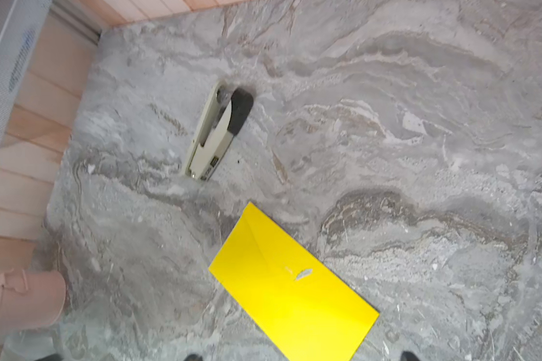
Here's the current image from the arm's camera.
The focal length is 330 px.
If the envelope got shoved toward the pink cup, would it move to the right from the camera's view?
No.

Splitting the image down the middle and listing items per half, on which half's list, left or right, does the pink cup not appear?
Right.

